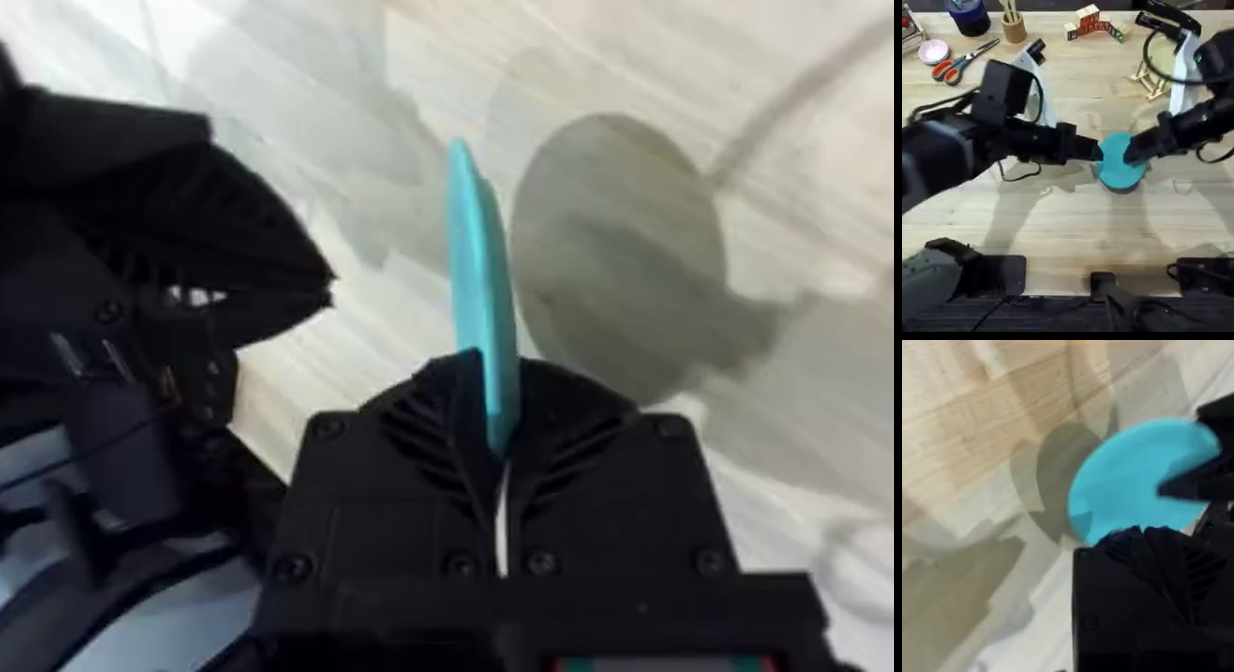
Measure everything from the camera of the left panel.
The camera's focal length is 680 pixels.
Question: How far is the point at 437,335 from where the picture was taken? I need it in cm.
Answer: 33.0 cm

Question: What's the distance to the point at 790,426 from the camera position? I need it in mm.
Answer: 234 mm

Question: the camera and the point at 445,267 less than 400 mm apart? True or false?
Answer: true

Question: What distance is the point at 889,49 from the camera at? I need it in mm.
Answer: 176 mm

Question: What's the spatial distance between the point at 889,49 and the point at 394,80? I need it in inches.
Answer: 7.3 in

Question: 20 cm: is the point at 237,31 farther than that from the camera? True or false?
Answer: true

